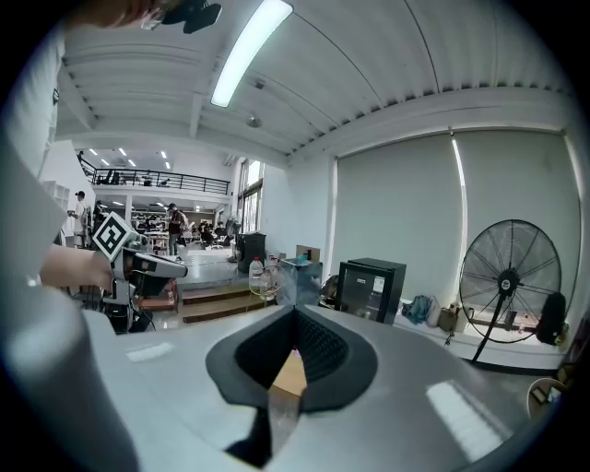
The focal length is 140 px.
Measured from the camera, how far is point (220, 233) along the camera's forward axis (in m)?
5.80

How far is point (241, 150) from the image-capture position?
7.352 ft

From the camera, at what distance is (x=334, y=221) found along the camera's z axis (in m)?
2.22

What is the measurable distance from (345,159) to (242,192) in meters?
5.31

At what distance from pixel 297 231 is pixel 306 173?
3.666ft

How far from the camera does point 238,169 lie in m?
6.68

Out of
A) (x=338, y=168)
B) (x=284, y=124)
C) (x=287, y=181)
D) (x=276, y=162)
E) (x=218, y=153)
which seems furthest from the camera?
(x=218, y=153)

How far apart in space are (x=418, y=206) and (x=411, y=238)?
0.38 meters

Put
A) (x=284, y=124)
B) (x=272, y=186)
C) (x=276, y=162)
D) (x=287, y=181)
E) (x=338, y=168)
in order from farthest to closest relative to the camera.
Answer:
1. (x=272, y=186)
2. (x=287, y=181)
3. (x=276, y=162)
4. (x=338, y=168)
5. (x=284, y=124)

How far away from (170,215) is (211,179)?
440.6 centimetres

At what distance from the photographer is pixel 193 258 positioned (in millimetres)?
3701

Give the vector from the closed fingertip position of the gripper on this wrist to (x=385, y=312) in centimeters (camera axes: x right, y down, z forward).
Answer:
(63.1, 45.6, 67.3)

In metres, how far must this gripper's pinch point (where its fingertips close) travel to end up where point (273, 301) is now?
2.39

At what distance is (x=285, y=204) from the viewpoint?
3.00 metres

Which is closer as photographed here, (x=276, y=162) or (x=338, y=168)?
(x=338, y=168)

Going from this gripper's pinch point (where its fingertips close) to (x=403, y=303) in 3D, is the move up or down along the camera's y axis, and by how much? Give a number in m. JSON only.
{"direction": "down", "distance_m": 0.731}

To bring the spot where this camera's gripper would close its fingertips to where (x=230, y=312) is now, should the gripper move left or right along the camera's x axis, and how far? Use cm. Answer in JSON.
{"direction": "left", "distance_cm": 90.7}

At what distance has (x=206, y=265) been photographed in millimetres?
3264

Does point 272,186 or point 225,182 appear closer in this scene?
point 272,186

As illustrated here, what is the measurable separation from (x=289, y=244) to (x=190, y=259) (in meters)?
3.05

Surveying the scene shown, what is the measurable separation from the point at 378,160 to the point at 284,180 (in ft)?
6.55

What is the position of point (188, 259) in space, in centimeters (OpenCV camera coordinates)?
(-306.9, 64.3, 353.5)

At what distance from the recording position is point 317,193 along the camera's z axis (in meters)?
2.28

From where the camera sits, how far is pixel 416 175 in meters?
1.28

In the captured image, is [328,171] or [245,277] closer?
[328,171]

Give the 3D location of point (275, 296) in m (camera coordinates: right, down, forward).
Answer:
(-0.301, 0.981, 2.228)

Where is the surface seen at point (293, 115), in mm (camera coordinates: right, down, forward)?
(5, -1743, 1633)
